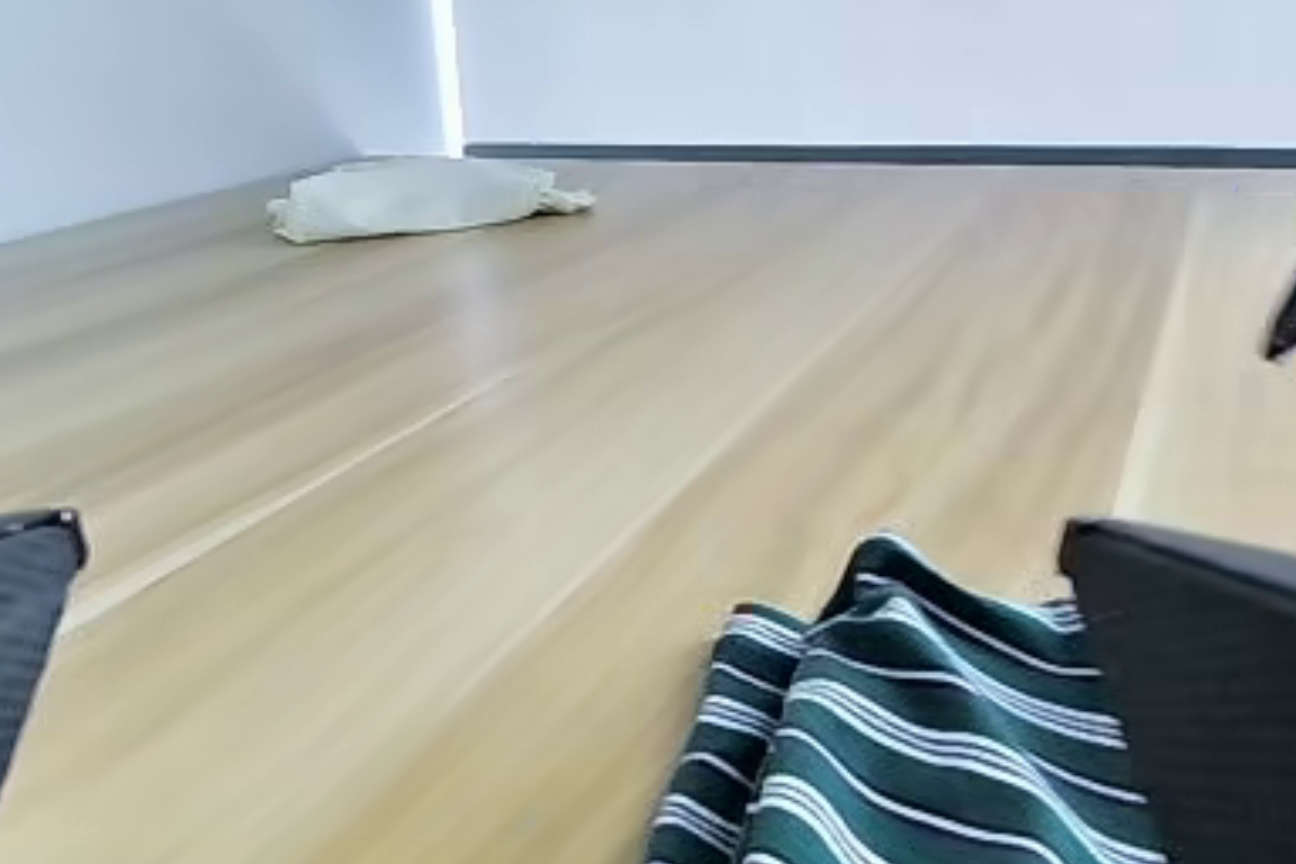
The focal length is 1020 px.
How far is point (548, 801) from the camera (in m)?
0.232
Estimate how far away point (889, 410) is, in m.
0.401
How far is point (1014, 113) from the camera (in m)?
0.819
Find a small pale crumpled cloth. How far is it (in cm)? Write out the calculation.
Pixel: (416, 204)
Endpoints: (267, 208), (560, 183)
Apparent span = √((560 − 267)² + (208 − 183)²) = 294 px
Real span ≈ 21.0 cm
Depth = focal length × real span / apparent span = 1020 × 21.0 / 294 = 72.9 cm
